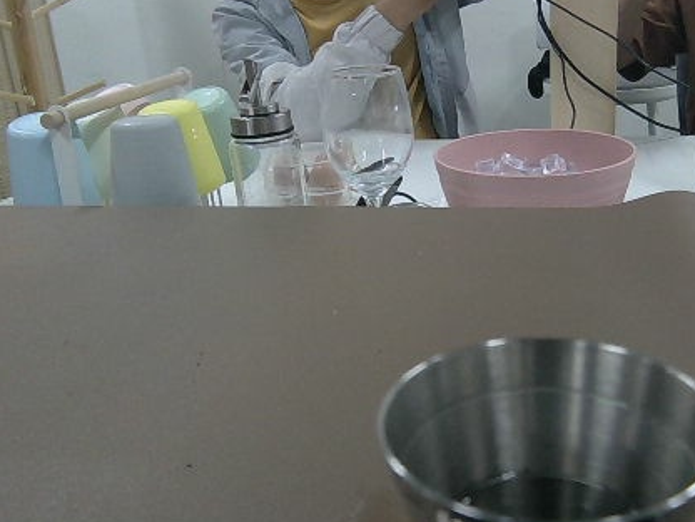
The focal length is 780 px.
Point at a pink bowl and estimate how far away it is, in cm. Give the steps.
Position in the image: (583, 189)
Endpoints: (436, 168), (632, 168)
Span in pixels = 632 - 436 = 196 px
Actual span ≈ 17.8 cm
Distance = focal length * actual span / span in pixels = 780 * 17.8 / 196 = 70.8 cm
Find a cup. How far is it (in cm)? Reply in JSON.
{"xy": [555, 464], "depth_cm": 13.1}
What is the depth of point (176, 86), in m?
0.827
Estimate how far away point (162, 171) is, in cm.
66.1
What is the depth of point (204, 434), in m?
0.313
